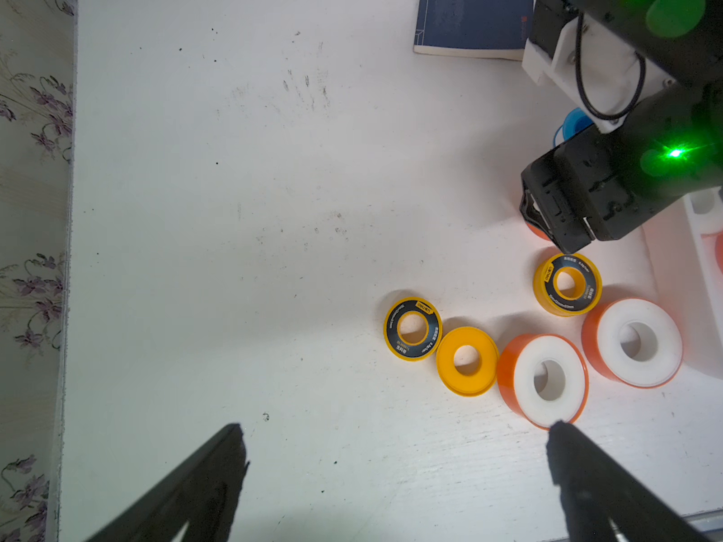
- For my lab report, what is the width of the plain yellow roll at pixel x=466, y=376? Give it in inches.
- Approx. 2.1 inches.
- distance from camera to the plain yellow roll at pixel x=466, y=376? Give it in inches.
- Approx. 10.6 inches.
